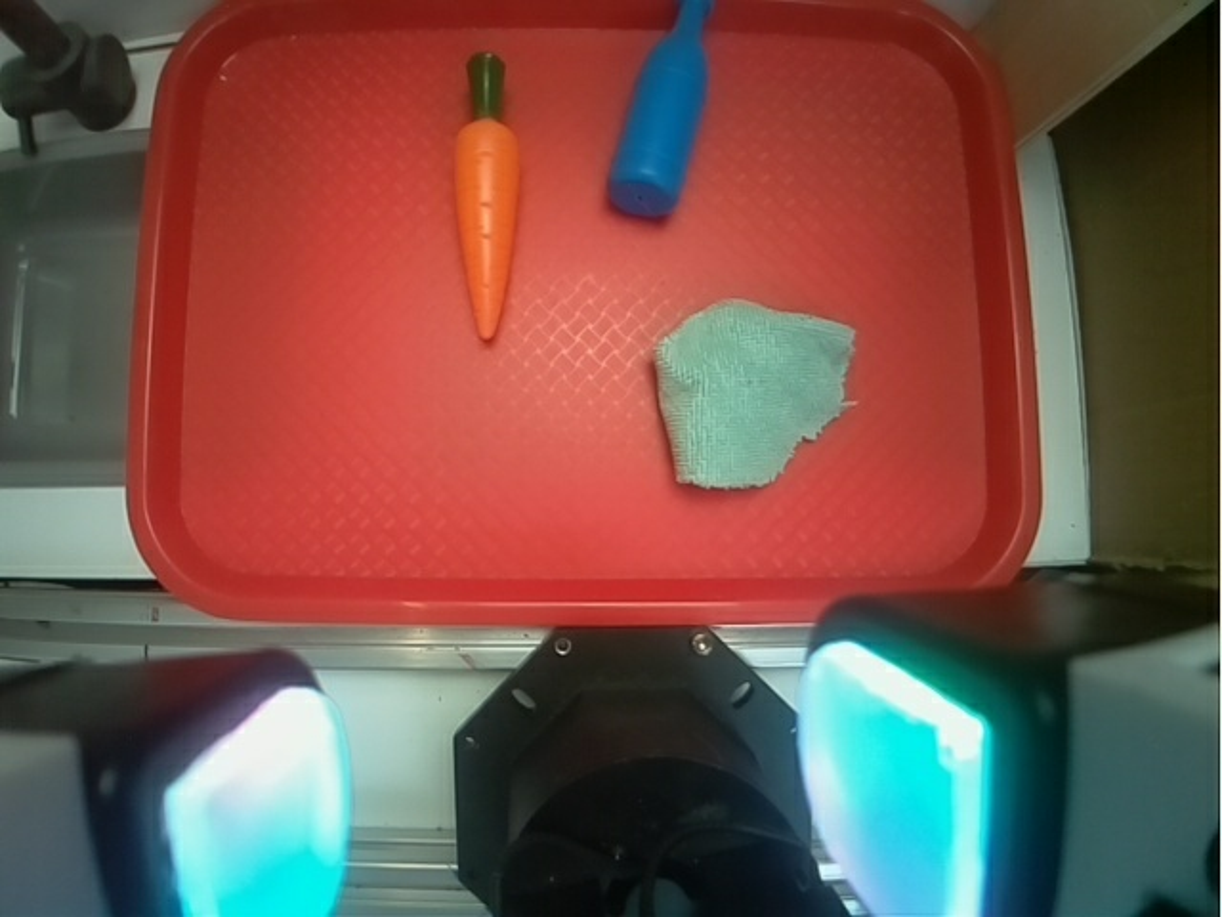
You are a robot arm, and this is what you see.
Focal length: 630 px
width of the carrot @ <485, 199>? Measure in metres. 0.03 metres
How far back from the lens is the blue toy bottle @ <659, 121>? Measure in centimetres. 28 centimetres
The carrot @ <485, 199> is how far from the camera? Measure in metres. 0.28 metres
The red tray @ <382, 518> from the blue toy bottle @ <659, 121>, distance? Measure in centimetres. 22 centimetres
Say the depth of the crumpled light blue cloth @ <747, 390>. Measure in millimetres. 293 millimetres
